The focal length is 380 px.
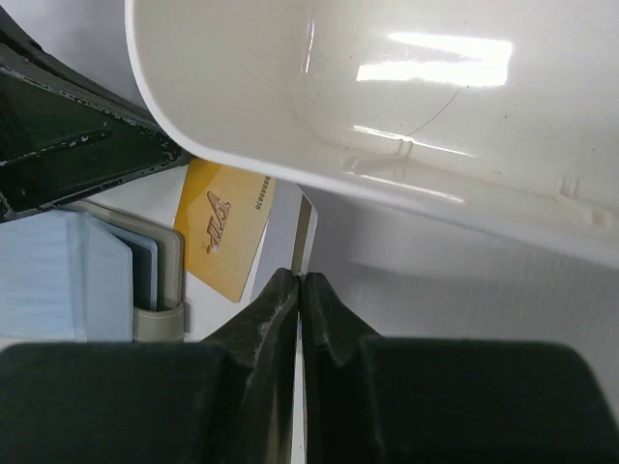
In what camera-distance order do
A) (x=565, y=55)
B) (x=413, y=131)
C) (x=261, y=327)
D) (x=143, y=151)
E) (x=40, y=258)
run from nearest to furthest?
(x=261, y=327)
(x=565, y=55)
(x=413, y=131)
(x=143, y=151)
(x=40, y=258)

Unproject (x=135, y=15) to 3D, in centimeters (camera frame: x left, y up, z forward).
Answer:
(4.2, 5.2, 9.2)

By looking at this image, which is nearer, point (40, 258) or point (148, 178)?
point (148, 178)

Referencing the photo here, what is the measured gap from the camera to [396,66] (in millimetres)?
143

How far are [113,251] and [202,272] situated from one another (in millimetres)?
52

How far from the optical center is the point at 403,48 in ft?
0.46

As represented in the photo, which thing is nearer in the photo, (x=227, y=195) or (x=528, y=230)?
(x=528, y=230)

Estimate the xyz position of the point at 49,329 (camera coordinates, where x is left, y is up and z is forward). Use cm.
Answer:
(17.9, -7.0, 26.2)

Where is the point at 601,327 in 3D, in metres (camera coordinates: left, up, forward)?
(-0.102, -0.034, 0.131)

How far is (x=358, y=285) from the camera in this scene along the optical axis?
0.17 meters

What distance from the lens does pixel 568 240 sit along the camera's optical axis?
0.06 m

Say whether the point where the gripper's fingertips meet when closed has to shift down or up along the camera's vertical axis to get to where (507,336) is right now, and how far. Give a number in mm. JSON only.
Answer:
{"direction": "down", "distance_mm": 23}

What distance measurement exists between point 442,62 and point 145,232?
0.591ft

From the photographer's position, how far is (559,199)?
128mm

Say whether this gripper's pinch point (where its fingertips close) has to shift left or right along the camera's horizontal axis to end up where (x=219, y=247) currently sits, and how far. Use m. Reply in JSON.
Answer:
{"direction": "left", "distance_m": 0.044}

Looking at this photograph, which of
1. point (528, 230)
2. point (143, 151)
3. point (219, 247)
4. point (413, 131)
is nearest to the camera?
point (528, 230)

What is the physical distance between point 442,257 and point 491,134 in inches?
1.94

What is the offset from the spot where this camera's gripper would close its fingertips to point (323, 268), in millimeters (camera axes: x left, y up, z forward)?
(-10, 1, 27)

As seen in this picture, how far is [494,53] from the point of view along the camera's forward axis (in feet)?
0.42

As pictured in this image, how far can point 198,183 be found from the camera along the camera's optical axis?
0.20 meters

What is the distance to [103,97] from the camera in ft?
0.55

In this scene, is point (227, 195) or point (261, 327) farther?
point (227, 195)

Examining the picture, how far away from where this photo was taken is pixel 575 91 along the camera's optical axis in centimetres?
12.0

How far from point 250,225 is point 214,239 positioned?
0.086ft

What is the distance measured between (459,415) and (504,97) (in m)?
0.13

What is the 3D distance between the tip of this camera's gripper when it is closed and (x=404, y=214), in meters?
0.05

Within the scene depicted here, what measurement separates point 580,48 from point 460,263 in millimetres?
80
